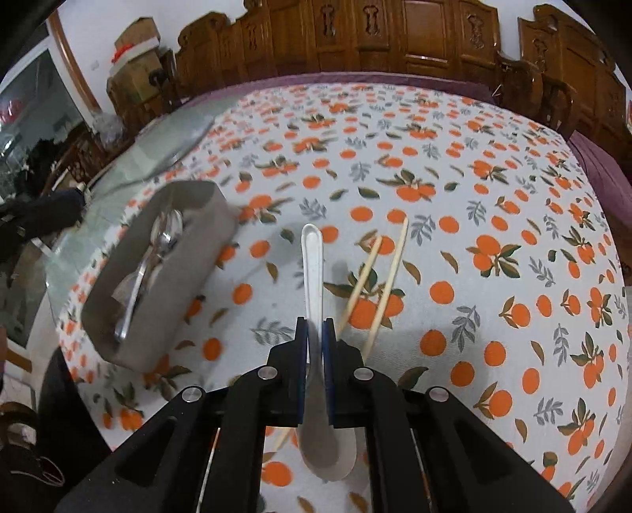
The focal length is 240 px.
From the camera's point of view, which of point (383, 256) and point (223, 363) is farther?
point (383, 256)

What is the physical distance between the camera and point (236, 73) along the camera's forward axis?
44.15 inches

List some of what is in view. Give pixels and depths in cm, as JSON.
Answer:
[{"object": "white ceramic soup spoon", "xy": [314, 268], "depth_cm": 14.0}, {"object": "tray", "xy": [213, 205], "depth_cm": 21.5}]

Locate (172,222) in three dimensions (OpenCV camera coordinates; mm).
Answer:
(-170, -53, 253)

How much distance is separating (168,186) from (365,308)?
273mm

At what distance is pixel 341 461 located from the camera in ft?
0.315

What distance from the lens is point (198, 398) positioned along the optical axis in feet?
0.205

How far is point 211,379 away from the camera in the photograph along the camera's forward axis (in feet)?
0.574

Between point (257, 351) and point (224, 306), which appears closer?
point (257, 351)

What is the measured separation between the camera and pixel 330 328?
0.112 metres

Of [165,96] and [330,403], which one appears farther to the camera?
[165,96]

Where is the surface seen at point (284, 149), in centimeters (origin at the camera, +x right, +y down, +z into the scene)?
(-4.5, -17.4, 33.1)

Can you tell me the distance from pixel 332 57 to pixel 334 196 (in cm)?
114.7

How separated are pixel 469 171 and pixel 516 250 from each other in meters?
0.122

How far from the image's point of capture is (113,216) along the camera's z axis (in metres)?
0.389

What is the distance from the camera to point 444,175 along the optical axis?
244 millimetres

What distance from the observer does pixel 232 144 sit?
38.5 centimetres

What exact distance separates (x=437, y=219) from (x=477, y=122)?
0.286 m
